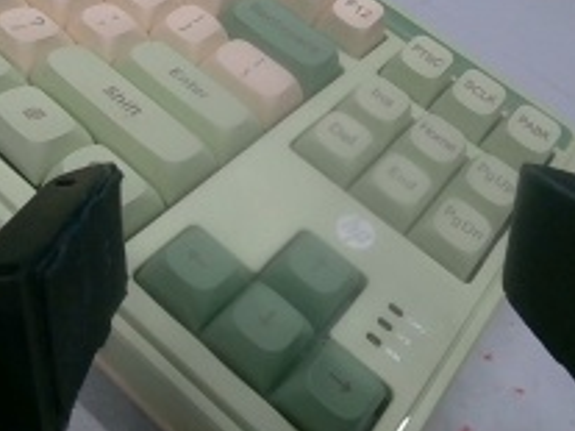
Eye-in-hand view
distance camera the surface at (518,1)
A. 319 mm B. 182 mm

A

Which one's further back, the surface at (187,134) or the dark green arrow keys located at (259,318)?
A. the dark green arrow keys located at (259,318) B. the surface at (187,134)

B

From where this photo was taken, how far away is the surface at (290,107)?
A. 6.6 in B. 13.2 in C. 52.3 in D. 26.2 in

A

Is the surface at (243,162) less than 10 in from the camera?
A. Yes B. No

A

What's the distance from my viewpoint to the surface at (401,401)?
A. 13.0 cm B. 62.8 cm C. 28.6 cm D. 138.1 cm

A

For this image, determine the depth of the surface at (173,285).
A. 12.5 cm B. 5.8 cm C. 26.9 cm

A

